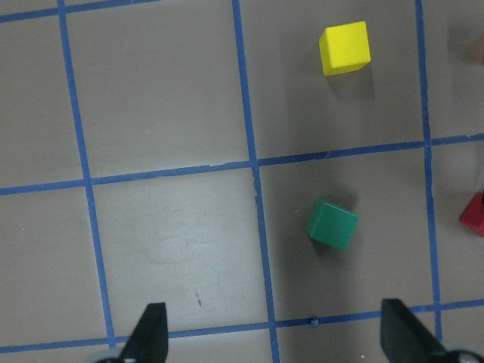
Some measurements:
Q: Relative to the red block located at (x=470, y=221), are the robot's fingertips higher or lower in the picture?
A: lower
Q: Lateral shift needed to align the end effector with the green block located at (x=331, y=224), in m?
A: right: 0.099 m
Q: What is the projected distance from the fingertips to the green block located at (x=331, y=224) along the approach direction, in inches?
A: 11.6 in
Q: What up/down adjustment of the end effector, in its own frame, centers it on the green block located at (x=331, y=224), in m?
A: down: 0.031 m
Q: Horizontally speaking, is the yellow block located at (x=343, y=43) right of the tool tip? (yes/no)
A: yes
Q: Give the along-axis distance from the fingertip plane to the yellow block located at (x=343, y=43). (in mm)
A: 299 mm
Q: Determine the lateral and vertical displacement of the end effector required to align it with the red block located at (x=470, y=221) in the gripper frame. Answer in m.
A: right: 0.295 m, down: 0.031 m
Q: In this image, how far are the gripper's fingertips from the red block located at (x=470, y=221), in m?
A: 0.436 m
